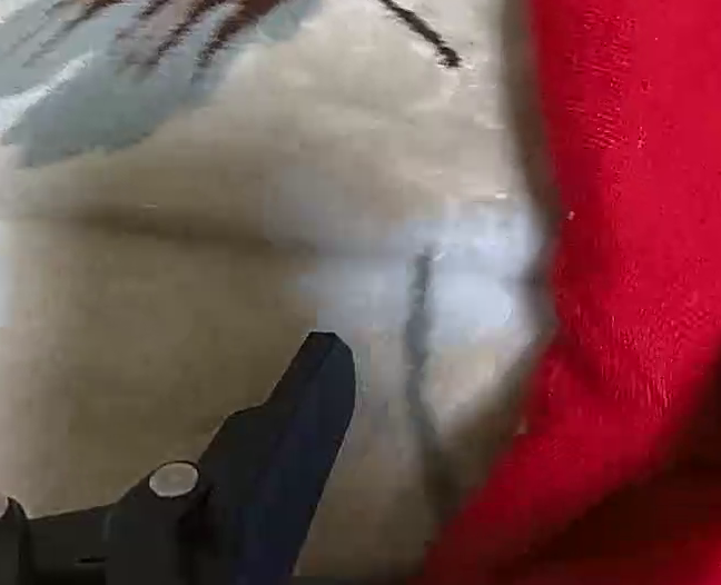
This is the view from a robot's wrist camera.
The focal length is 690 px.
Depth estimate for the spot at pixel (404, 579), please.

Roughly 11.9cm from the viewpoint.

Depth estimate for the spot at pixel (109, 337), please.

Roughly 13.3cm from the viewpoint.

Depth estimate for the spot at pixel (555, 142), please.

Roughly 13.3cm from the viewpoint.

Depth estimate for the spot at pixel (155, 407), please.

Roughly 12.8cm from the viewpoint.

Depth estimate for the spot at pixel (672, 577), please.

Roughly 10.8cm from the viewpoint.

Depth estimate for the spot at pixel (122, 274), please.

Roughly 13.6cm from the viewpoint.

